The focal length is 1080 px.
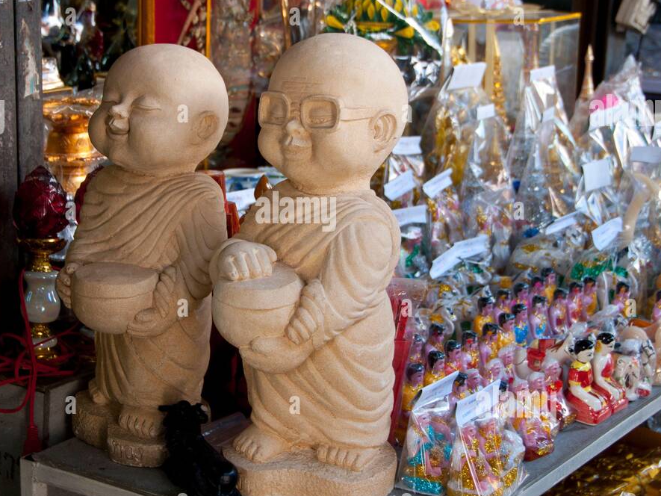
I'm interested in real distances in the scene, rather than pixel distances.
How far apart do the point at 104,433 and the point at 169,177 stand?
45 cm

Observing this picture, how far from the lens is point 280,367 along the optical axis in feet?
5.14

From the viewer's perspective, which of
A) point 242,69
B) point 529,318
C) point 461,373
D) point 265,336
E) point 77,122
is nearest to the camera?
point 265,336

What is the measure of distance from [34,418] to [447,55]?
176 cm

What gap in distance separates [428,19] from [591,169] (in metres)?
0.69

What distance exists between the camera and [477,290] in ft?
7.79

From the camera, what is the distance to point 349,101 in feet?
5.07

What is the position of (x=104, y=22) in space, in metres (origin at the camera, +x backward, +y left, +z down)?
(-4.23, 0.89, -0.89)

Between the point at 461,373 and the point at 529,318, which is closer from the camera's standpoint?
the point at 461,373

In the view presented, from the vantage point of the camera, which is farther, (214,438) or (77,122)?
(77,122)

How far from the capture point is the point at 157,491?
65.1 inches

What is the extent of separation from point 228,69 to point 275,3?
1.28ft

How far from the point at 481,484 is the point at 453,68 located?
62.1 inches

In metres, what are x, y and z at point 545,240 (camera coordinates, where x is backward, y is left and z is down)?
(-2.56, -0.51, -0.02)

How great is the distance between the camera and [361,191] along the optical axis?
1.63m

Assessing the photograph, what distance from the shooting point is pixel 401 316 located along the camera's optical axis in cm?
188

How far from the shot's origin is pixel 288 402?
1.62 metres

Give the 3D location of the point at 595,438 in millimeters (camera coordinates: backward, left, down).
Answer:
(-1914, -465, 333)

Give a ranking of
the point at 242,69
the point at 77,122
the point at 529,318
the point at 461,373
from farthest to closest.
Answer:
the point at 242,69, the point at 77,122, the point at 529,318, the point at 461,373

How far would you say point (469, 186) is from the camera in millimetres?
2755

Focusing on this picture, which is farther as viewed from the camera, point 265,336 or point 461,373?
point 461,373

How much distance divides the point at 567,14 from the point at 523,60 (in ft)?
1.43

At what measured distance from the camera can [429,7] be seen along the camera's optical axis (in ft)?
12.8
